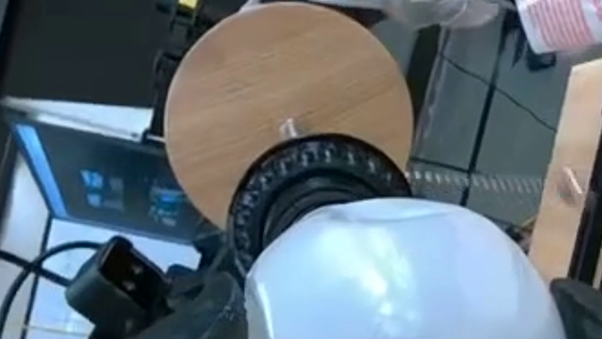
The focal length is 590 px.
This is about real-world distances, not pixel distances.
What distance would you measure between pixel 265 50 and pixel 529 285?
0.831 feet

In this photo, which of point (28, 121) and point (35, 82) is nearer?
point (28, 121)

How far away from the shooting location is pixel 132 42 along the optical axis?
2829mm

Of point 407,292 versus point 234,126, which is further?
point 234,126

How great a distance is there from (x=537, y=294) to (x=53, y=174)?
102.4 cm

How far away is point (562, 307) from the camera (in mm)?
97

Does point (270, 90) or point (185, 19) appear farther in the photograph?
point (185, 19)

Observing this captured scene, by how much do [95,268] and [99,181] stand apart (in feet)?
2.273

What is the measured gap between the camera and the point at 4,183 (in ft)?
9.223

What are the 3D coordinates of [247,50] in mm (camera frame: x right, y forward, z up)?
(-29, 331, 65)

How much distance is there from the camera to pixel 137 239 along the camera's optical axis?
3.945ft

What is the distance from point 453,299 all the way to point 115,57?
9.531 ft

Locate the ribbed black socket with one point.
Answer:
(300,184)

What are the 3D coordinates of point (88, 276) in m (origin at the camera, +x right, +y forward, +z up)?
(-0.128, 0.366, -0.065)

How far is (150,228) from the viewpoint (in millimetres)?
1158

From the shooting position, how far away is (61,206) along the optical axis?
3.685 feet

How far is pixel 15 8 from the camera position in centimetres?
278.5

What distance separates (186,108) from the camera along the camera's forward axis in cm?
33.9

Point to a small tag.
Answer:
[568,6]
